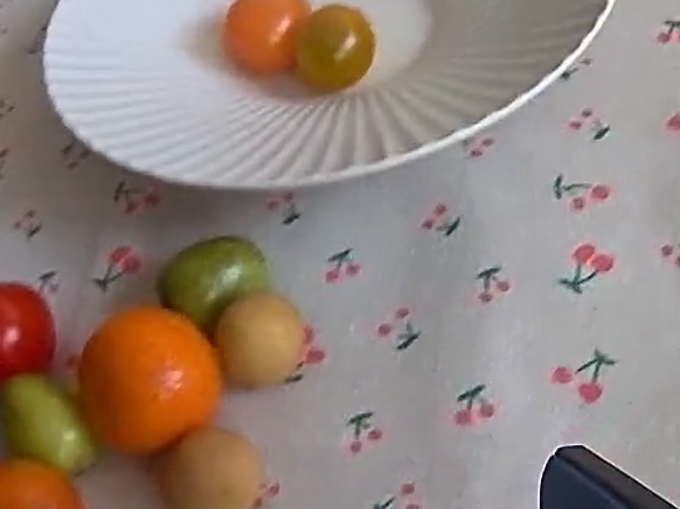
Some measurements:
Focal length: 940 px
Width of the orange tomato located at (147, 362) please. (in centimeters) 4
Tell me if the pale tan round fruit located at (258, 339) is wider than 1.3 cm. Yes
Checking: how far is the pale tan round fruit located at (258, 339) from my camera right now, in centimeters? 26
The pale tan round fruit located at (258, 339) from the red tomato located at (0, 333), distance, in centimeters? 8
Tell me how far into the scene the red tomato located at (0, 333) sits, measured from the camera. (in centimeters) 28
